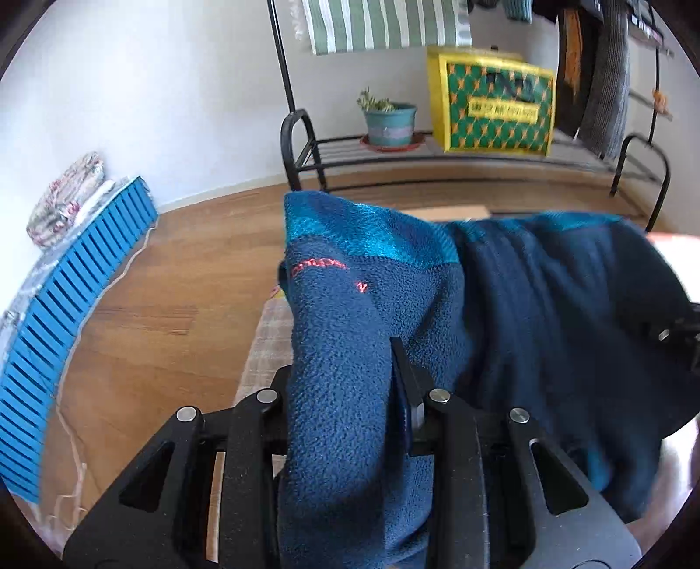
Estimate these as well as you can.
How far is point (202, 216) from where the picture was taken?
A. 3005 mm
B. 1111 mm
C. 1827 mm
B
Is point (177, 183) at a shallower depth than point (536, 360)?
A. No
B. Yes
A
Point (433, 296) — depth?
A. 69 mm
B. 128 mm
B
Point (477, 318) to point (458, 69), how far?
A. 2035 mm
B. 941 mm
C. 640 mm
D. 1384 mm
C
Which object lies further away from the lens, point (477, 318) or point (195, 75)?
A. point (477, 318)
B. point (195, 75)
B
